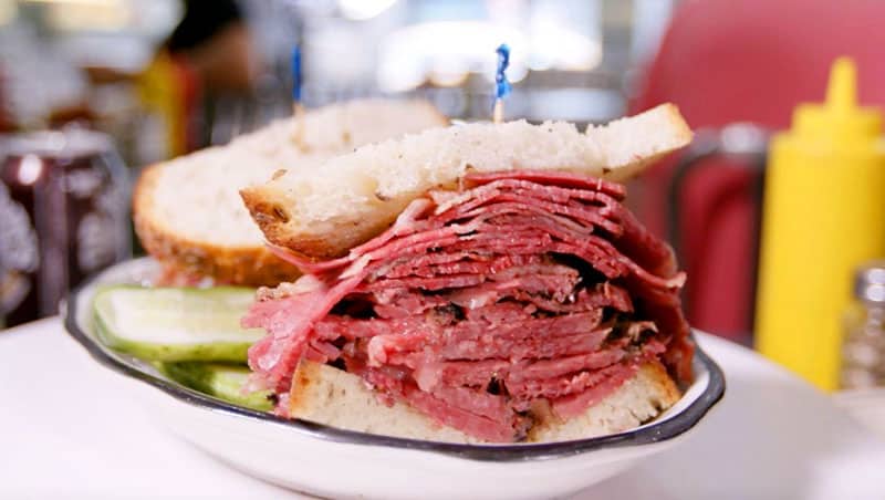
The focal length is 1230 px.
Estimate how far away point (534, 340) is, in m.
0.354
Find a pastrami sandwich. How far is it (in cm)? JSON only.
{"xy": [474, 284], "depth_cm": 34.7}
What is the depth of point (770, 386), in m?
0.444
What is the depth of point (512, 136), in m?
0.358
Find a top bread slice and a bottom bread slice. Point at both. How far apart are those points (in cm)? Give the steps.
Top bread slice: at (443, 164), depth ≈ 35.0 cm
Bottom bread slice: at (408, 423), depth ≈ 34.8 cm
Difference across the image ≈ 7.4 cm
Depth difference = 35.0 − 34.8 = 0.2 cm
Distance = √(difference across the image² + depth difference²) = √(7.4² + 0.2²) = 7.4 cm
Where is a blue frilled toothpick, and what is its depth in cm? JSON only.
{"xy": [501, 83], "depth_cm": 38.6}
